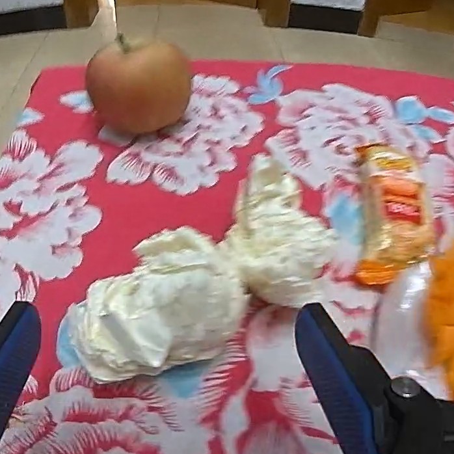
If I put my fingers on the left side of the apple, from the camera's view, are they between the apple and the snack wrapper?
no
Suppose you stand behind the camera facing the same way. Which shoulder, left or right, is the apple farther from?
right
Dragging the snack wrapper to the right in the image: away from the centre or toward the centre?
away from the centre
